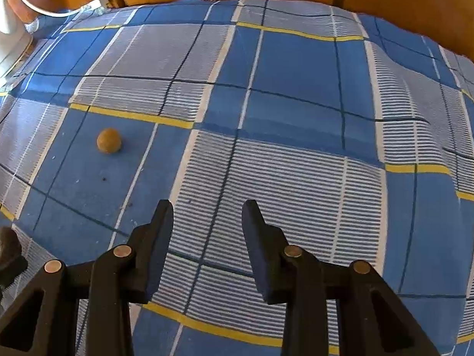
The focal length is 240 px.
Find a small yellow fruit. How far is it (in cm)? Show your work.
Location: (108, 140)
Edges: (108, 127), (108, 153)
Apparent size = 153 - 127 = 26 px
Physical size ≈ 2.4 cm
Depth = focal length × physical size / apparent size = 240 × 2.4 / 26 = 22.2 cm
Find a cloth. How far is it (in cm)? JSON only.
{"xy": [368, 140], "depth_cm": 17.9}
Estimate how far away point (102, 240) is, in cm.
17.6
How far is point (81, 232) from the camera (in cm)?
18.1
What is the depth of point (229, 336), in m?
0.125
